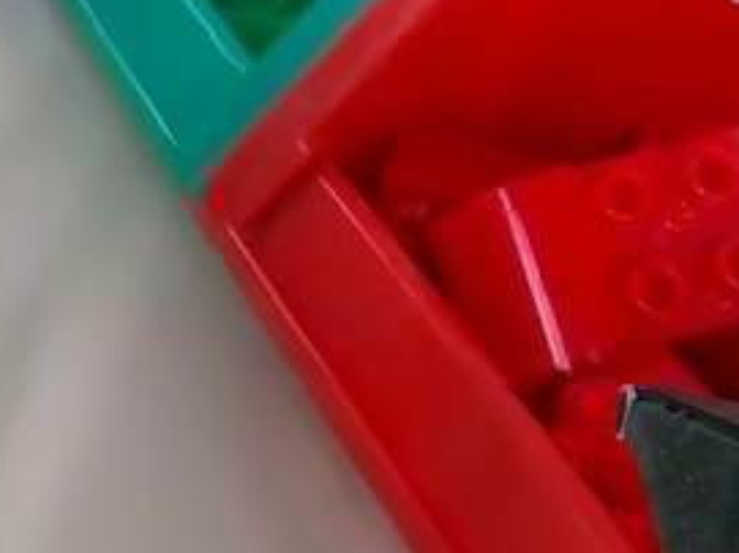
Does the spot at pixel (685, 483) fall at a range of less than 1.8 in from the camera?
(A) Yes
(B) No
B
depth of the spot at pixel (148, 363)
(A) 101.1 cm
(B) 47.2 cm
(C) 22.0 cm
C
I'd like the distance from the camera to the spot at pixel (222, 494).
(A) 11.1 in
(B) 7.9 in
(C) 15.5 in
B
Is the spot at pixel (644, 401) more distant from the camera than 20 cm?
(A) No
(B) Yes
A
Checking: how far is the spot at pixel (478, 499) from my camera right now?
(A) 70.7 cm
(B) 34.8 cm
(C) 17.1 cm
C
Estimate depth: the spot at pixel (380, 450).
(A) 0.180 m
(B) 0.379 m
A
